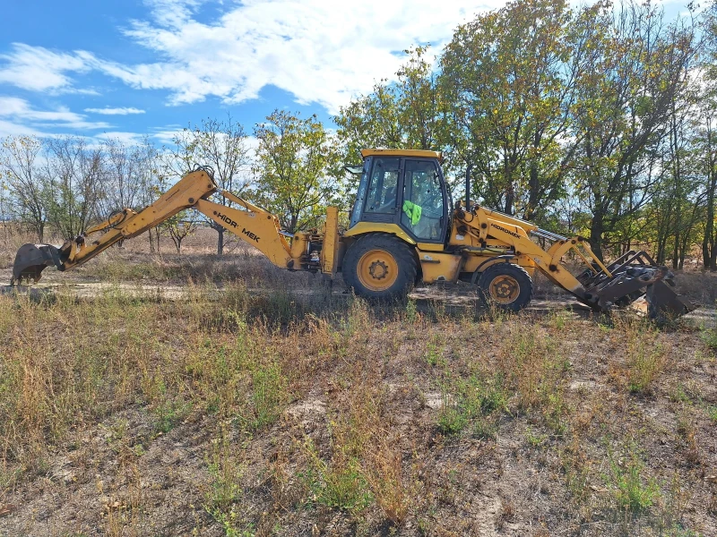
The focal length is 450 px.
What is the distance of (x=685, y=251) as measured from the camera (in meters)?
17.8

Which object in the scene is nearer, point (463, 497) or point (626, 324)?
point (463, 497)

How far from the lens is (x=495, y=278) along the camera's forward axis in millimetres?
8469

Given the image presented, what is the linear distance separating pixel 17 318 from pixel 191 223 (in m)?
12.6

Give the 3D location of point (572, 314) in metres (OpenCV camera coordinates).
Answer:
(3.82, 0.82, 8.02)

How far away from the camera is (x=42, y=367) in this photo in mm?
4863

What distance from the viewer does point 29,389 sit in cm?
407

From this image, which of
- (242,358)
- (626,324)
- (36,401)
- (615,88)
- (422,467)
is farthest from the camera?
(615,88)

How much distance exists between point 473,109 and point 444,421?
37.8 ft

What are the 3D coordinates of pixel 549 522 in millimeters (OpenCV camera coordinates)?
(1199, 1592, 2816)

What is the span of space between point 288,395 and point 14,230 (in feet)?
74.7

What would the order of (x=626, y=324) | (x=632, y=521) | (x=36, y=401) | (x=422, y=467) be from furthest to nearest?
(x=626, y=324) > (x=36, y=401) > (x=422, y=467) > (x=632, y=521)

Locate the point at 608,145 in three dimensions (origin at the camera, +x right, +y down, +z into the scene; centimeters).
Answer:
(741, -366, 1334)

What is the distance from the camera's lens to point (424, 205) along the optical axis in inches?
345

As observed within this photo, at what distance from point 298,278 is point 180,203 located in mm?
4168

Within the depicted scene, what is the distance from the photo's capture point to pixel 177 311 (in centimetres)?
767

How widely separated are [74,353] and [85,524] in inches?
122

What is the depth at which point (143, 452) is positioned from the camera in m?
3.58

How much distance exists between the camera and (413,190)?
8719 millimetres

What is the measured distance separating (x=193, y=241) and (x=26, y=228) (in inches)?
548

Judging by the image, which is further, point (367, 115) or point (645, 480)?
point (367, 115)

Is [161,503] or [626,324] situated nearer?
[161,503]

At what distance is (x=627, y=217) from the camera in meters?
13.9
